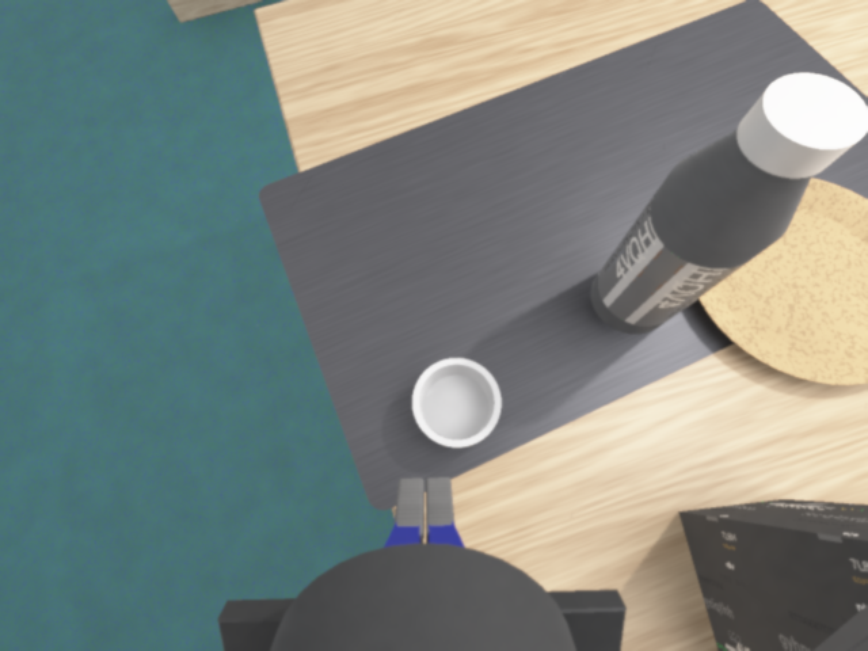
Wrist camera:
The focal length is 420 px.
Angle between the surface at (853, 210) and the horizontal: 27 deg
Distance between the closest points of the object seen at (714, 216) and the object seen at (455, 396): 8 cm
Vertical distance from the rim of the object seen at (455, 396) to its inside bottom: 2 cm
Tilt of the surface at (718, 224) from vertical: 22 deg
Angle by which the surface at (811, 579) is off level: 90 deg
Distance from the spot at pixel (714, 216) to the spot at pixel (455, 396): 15 cm
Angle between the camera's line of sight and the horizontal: 70 deg
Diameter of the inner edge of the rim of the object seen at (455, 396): 4 cm
